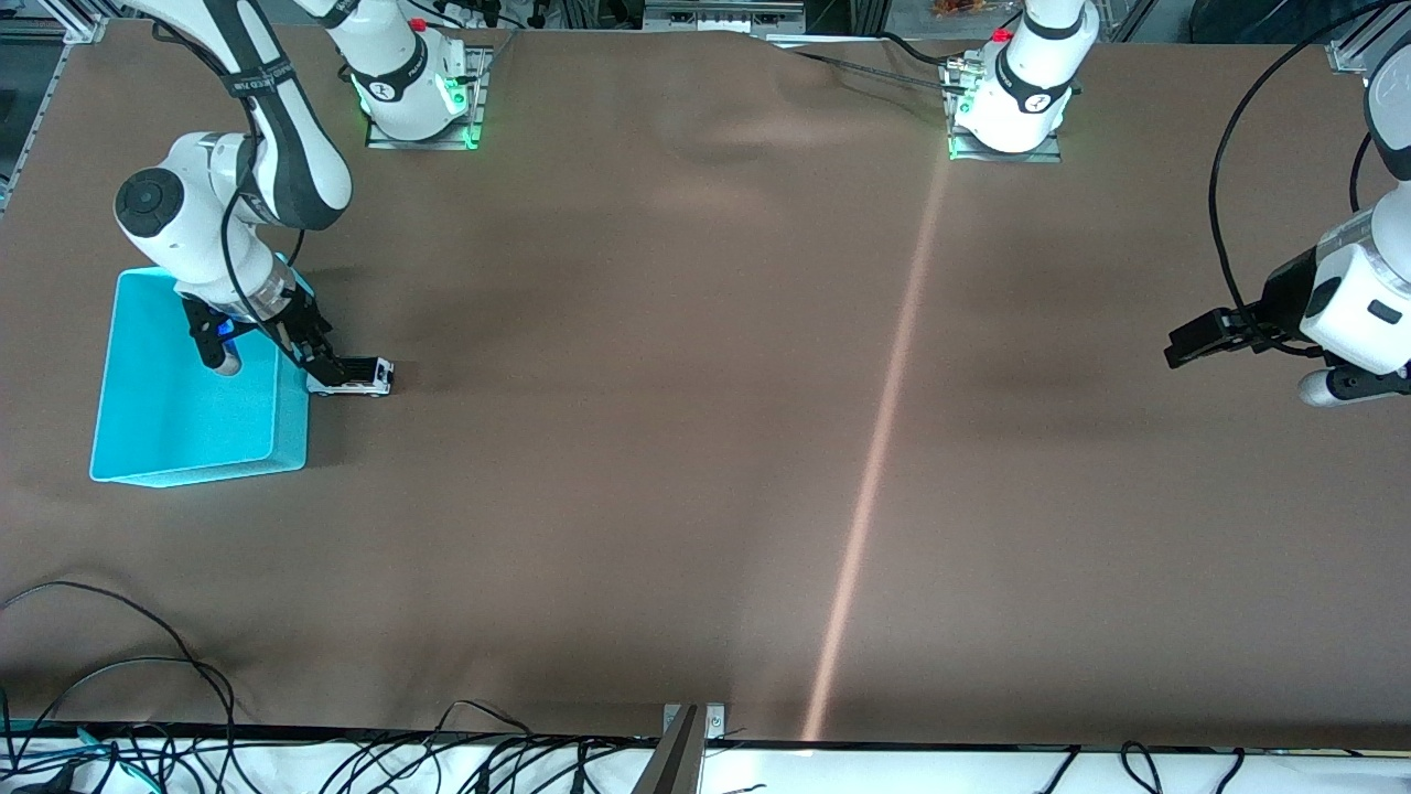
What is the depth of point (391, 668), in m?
0.979
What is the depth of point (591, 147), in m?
1.249
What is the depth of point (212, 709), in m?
0.963
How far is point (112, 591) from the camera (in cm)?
101.5
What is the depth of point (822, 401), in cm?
110.4
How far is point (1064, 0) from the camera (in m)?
0.961
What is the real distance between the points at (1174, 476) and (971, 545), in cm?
33.0
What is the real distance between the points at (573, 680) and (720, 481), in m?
0.340
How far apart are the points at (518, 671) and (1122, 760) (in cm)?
81.5
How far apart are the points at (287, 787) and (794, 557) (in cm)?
73.8
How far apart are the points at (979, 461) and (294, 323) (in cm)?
94.9
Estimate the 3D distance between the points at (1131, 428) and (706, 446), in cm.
64.5
